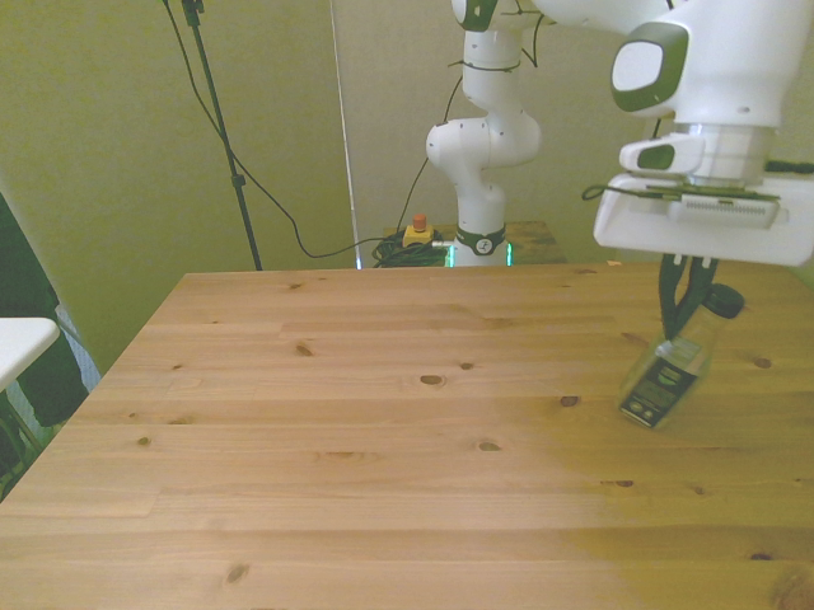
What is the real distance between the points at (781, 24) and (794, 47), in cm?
2.3
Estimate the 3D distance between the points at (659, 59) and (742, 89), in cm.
8.2
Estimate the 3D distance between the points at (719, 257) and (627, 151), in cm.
14.2
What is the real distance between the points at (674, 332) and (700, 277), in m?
0.065
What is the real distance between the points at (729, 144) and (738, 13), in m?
0.103
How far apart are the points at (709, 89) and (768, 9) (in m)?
0.066
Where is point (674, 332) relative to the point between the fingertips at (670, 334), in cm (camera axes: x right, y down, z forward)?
-0.1, -0.3, -1.1
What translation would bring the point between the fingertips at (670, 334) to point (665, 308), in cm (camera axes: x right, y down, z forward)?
-1.3, -2.9, -1.4
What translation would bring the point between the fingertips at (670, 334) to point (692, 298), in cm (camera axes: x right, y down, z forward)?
0.7, -4.0, -3.0
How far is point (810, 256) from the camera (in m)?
0.474
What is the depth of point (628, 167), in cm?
48.4
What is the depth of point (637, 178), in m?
0.490
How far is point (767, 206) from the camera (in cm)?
47.4
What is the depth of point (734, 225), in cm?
48.5
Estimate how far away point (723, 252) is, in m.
0.496
